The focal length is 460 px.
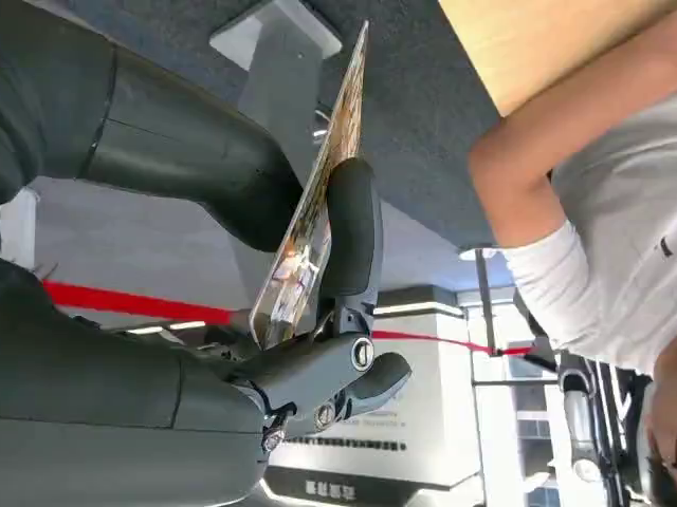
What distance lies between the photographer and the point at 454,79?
172.1cm

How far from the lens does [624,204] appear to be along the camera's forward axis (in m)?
0.684

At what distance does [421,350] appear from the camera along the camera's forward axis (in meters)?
5.616

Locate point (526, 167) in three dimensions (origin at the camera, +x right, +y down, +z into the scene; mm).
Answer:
(203, -94, 507)

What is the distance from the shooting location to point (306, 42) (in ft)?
4.578

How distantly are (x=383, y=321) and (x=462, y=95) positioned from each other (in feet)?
14.187

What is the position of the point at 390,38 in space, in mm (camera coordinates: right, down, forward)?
(167, -698, 1493)

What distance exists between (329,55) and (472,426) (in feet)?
16.928

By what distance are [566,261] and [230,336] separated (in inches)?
29.93

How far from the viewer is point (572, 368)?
169.7cm

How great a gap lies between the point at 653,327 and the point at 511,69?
47.3 centimetres

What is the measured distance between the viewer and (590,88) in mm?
423

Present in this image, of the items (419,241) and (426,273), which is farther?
(426,273)

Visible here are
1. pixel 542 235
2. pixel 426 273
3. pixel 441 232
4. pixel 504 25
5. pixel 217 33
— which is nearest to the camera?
pixel 504 25

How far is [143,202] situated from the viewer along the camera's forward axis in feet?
8.997

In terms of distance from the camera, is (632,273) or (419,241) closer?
(632,273)

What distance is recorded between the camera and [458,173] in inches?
100.78
